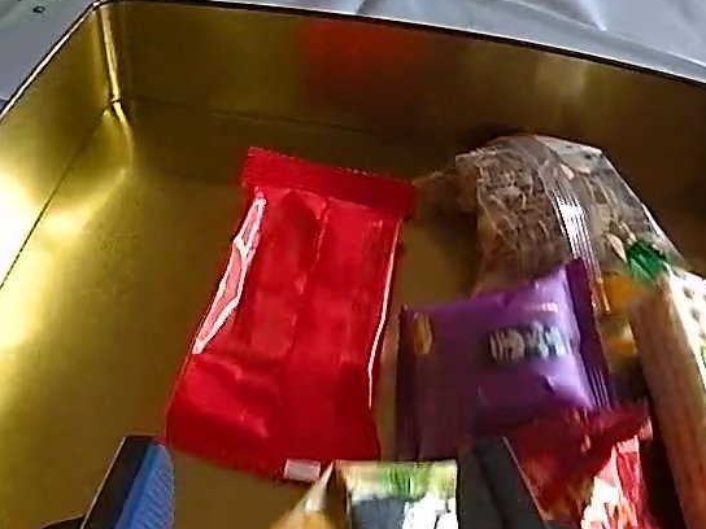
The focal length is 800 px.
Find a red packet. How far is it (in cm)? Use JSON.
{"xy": [277, 381], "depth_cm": 22.7}
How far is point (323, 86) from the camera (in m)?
0.308
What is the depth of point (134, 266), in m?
0.269
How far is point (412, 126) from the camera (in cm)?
31.2
